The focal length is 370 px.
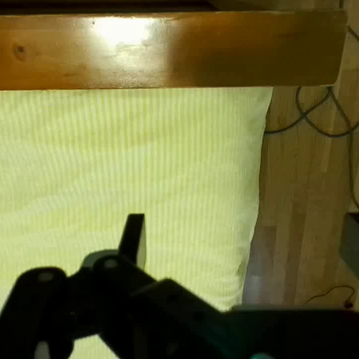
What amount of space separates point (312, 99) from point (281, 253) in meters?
0.68

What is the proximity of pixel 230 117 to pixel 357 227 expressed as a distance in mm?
321

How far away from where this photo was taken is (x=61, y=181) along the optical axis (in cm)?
49.3

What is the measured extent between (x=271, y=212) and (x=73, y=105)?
117.8cm

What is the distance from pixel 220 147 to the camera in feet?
1.54

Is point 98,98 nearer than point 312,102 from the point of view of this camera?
Yes

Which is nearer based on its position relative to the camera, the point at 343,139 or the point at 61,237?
the point at 61,237

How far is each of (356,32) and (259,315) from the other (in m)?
1.29

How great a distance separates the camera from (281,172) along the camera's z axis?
54.76 inches

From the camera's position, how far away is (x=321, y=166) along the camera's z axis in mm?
1378

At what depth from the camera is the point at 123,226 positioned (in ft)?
1.75

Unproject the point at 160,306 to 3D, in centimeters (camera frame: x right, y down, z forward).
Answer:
(-0.5, 3.1, 8.8)

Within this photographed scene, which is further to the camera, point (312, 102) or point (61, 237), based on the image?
point (312, 102)

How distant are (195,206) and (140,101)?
6.64 inches

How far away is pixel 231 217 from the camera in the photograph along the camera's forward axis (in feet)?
1.75

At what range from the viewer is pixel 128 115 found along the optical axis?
443 millimetres

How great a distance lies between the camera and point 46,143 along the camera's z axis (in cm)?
46.3

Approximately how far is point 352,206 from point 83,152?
129.7 cm

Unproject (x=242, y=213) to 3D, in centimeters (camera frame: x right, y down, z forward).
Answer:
(9.4, 5.1, 54.1)

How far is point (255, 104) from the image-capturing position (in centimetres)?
45.3

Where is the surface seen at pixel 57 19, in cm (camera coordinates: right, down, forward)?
(-10.3, -13.4, 30.8)
